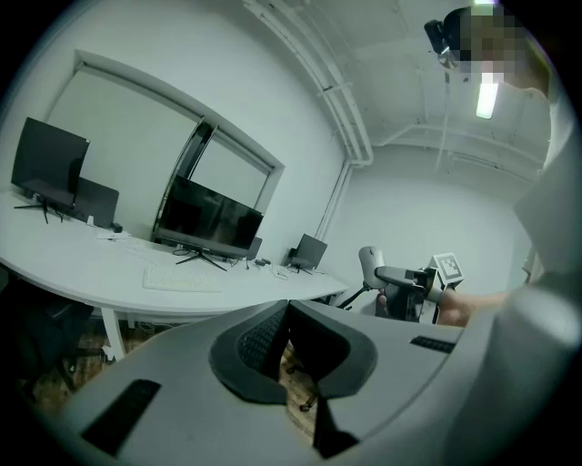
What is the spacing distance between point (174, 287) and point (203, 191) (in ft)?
1.659

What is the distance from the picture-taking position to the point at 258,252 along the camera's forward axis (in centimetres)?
139.6

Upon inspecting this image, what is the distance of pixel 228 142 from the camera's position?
1.048 m

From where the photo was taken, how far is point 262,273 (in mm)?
1122

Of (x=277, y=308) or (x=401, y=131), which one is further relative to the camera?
(x=401, y=131)

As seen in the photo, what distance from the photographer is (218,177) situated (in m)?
1.096

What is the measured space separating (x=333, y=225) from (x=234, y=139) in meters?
1.864

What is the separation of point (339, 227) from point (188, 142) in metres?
2.258

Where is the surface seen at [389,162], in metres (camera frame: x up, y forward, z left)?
(1.236, 1.933, -1.765)

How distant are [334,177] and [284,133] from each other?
1.176 meters

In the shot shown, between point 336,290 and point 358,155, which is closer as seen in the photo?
point 336,290

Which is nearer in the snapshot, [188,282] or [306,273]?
[188,282]

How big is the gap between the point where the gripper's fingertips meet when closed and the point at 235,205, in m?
0.824

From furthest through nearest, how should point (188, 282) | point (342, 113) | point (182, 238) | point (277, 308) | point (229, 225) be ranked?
point (342, 113), point (229, 225), point (182, 238), point (188, 282), point (277, 308)

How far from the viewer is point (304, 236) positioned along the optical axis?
4.887ft

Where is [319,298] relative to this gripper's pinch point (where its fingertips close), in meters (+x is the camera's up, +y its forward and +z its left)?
(-0.902, 1.743, -0.440)

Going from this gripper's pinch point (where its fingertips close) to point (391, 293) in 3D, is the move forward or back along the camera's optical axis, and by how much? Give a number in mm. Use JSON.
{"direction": "forward", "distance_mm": 130}

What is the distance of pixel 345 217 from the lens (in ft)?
7.316

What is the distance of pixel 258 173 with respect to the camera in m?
1.360

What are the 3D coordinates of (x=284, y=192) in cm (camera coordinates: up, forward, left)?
(42.9, 141.8, 4.8)

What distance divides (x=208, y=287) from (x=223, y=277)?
0.195m

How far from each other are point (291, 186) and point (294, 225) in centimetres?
47.4

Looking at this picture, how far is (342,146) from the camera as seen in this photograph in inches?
79.17

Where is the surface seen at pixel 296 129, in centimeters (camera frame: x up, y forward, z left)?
(112.0, 128.4, -8.0)

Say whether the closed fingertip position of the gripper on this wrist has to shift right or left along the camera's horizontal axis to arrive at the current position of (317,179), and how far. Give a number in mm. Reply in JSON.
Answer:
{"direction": "right", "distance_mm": 388}

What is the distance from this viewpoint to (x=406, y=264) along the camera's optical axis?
1.531m

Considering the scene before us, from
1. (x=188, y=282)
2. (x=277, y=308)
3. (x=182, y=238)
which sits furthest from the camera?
(x=182, y=238)
